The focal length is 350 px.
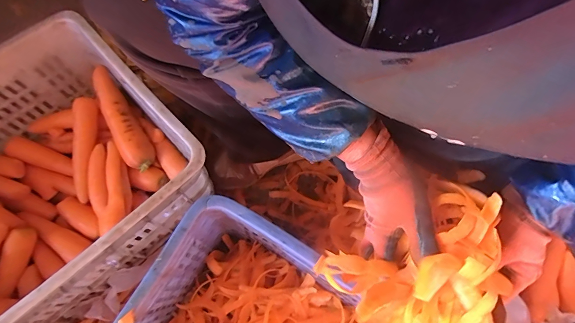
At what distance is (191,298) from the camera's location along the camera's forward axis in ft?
2.110

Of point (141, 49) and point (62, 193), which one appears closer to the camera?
point (141, 49)

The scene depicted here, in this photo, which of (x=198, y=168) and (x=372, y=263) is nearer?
(x=372, y=263)

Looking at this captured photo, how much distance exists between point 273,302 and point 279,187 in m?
0.267

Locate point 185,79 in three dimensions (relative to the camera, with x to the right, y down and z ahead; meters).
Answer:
(-0.128, -0.103, 0.432)

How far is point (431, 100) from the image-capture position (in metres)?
0.204

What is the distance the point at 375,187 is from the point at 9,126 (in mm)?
696

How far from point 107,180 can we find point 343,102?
1.564 ft

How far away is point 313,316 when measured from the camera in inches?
22.21

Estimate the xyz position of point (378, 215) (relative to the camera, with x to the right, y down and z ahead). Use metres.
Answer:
(0.089, 0.053, 0.339)

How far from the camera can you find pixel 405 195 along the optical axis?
0.320m

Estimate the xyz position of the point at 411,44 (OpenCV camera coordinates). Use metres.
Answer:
(0.068, -0.064, 0.190)

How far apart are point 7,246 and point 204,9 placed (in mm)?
569

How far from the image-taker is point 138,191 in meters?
0.644

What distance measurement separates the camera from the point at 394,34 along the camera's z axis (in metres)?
0.188

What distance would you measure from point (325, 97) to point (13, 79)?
581 millimetres

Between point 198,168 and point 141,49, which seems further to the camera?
point 198,168

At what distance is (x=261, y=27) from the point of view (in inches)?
11.18

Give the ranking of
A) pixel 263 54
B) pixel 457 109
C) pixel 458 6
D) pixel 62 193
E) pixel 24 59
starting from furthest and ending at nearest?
pixel 62 193 > pixel 24 59 > pixel 263 54 > pixel 457 109 > pixel 458 6

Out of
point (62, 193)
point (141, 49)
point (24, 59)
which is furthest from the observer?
point (62, 193)

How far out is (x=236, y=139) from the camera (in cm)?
63.5

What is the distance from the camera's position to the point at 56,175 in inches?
26.56

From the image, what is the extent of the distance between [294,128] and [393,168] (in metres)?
0.099
